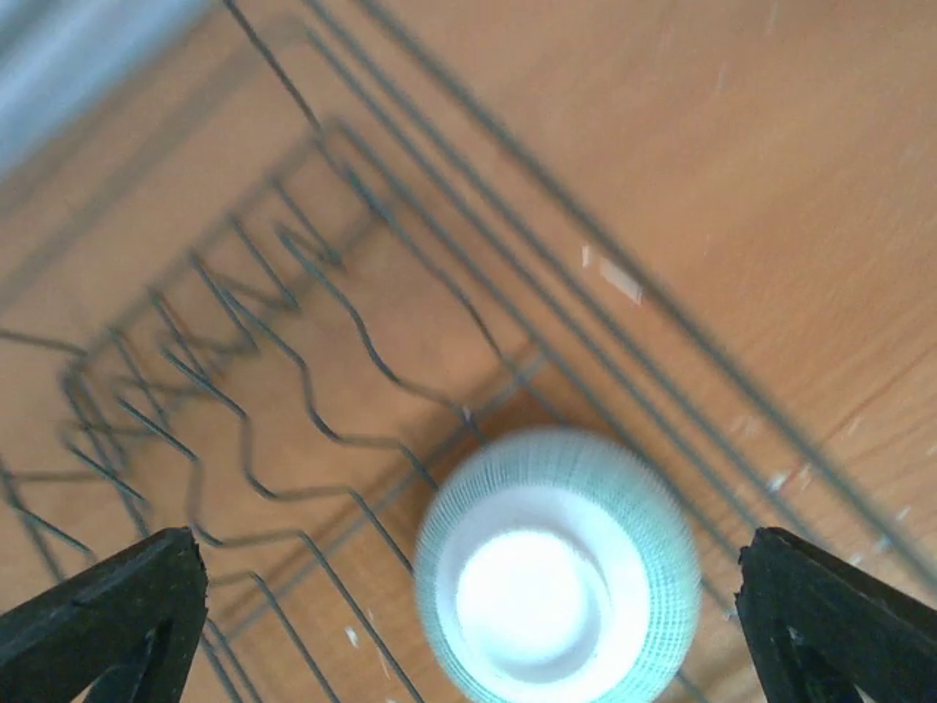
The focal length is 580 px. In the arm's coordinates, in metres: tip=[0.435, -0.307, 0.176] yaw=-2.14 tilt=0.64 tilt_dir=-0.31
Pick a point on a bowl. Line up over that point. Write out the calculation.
Bowl: pixel (558, 567)
Where the gripper would land: (526, 513)
Error right in the image ≈ 0.009 m
Error up in the image ≈ -0.017 m
Image right, in the arm's axes = (cos(yaw), sin(yaw)) = (cos(-2.14), sin(-2.14)) = (-0.539, -0.842)
Image up, in the arm's axes = (-sin(yaw), cos(yaw)) = (0.842, -0.539)
Move = error right × image right + error up × image up = 0.009 × (-0.539, -0.842) + (-0.017) × (0.842, -0.539) = (-0.019, 0.002) m
New position = tip + move = (0.435, -0.307) + (-0.019, 0.002) = (0.416, -0.305) m
Length of the move = √((-0.019)² + 0.002²) = 0.019 m
Lined up before moving (within 0.02 m)? 0.019 < 0.02, so yes
